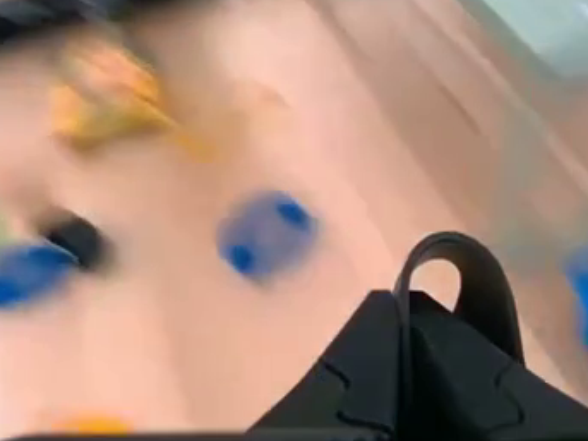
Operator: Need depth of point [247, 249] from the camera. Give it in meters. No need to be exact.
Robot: Roughly 0.36 meters.
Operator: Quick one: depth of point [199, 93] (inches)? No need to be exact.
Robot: Roughly 18 inches.
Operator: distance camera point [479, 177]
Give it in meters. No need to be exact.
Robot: Roughly 0.35 meters.
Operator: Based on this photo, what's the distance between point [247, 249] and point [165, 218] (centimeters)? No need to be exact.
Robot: Roughly 7 centimeters.
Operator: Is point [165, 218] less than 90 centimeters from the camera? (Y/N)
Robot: Y.
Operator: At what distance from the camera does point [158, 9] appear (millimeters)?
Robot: Roughly 523 millimeters.
